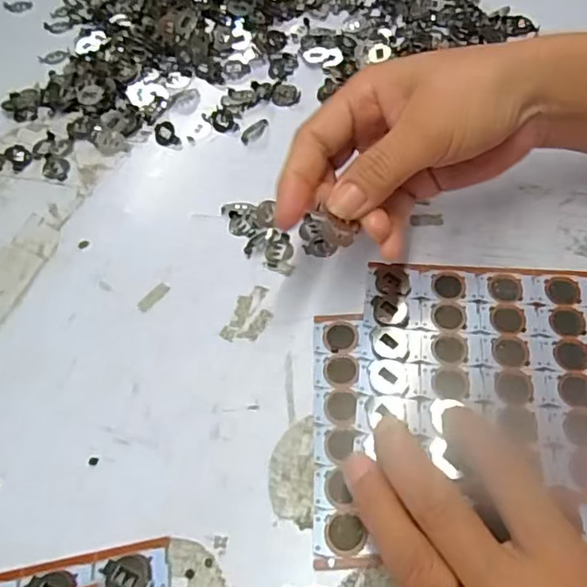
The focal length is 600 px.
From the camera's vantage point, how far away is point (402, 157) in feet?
0.86

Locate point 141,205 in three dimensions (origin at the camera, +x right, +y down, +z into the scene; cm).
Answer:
(-9.3, -5.6, 38.2)

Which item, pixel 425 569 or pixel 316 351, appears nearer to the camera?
pixel 425 569

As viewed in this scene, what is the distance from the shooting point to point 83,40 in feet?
1.56

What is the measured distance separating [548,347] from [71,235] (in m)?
0.28

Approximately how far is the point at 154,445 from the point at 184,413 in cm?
1.9

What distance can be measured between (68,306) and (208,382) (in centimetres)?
9.6

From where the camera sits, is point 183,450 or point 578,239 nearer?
point 183,450

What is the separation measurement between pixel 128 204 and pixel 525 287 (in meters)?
0.24

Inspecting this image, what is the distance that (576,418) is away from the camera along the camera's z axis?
0.28m

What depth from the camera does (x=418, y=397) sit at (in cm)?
29.1

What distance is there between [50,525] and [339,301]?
0.17 meters

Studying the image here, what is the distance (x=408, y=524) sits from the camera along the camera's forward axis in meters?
0.23

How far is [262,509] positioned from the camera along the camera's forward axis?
28.2 centimetres

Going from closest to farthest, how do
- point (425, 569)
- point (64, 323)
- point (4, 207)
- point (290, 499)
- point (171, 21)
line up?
point (425, 569) → point (290, 499) → point (64, 323) → point (4, 207) → point (171, 21)

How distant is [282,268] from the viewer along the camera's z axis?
344mm

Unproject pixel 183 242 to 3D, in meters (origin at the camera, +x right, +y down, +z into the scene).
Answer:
(-0.064, -0.032, 0.364)

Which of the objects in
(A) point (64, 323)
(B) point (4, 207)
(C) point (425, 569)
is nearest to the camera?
(C) point (425, 569)

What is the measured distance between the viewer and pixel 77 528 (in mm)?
287

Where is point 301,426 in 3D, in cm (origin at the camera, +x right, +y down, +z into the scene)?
(0.5, 6.2, 29.7)

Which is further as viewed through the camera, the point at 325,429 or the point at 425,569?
the point at 325,429

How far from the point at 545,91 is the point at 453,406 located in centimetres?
15.5

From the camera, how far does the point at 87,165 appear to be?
0.41 meters
